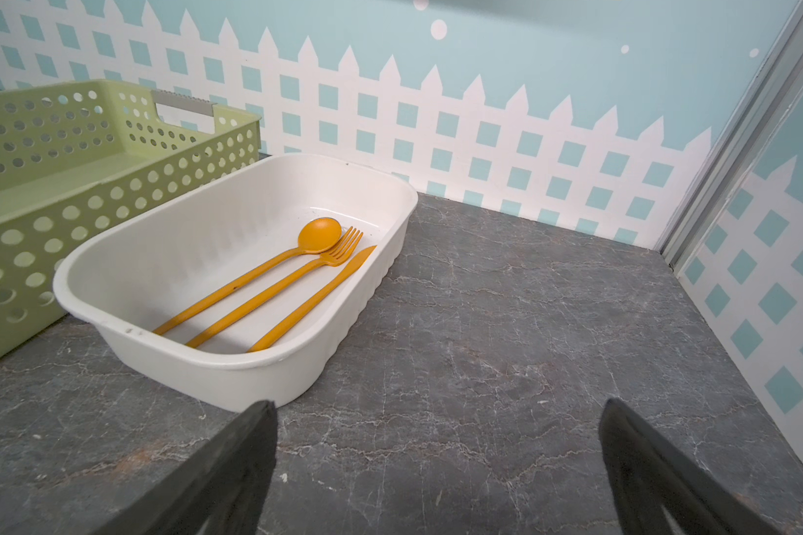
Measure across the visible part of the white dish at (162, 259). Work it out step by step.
Real span ≈ 23.2 cm
Opposite edges: (151, 378), (299, 154)
Span in the image = sqrt((299 - 151)^2 + (378 - 154)^2) = 268 px
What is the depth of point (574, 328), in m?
0.32
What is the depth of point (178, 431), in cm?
19.0
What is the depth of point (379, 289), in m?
0.31
